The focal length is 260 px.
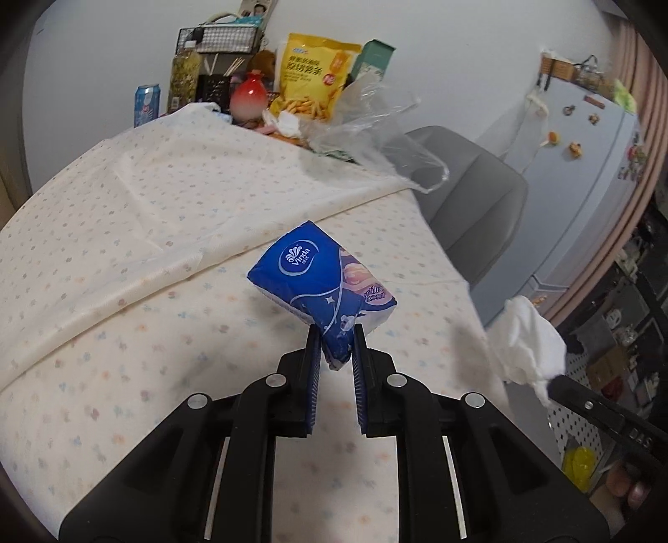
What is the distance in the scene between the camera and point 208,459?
0.051 meters

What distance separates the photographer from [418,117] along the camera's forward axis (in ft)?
2.747

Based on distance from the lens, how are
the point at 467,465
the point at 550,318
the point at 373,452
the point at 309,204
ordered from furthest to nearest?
the point at 550,318 → the point at 309,204 → the point at 373,452 → the point at 467,465

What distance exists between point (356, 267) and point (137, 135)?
1.523 ft

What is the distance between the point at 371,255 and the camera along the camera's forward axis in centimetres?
29.7

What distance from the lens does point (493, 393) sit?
0.197 m

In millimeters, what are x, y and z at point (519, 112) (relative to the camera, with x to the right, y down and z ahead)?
(855, -713, 780)

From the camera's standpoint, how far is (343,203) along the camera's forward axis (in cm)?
34.6

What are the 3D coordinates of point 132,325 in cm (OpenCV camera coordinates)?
(-15.2, 4.4, 14.6)

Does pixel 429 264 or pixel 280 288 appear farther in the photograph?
pixel 429 264

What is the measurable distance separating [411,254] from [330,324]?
239mm

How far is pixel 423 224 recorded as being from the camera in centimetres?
40.8

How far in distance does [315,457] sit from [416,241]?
0.305 meters

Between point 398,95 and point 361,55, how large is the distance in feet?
1.857

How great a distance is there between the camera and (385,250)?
1.027 ft

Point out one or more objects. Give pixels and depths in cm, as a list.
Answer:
- blue tissue pack [322,284]: 12.5 cm
- flowered tablecloth [125,234]: 19.9 cm

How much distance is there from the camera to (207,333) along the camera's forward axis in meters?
0.168

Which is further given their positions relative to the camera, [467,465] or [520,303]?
[520,303]
